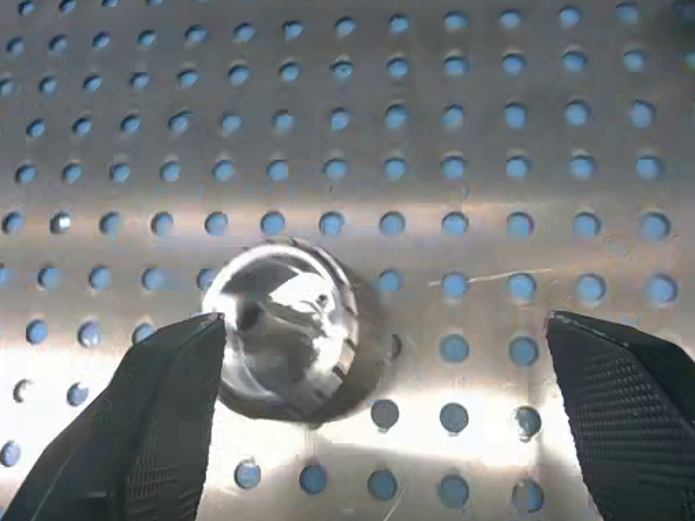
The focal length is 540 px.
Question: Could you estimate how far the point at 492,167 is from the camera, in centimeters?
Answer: 15.8 centimeters.

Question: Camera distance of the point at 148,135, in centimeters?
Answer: 17.6 centimeters.

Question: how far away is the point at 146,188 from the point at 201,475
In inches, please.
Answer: 4.5 inches.

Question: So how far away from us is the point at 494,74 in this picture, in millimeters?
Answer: 168 millimeters.

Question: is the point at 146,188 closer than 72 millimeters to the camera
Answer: No.

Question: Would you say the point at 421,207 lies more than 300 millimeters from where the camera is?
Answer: No.

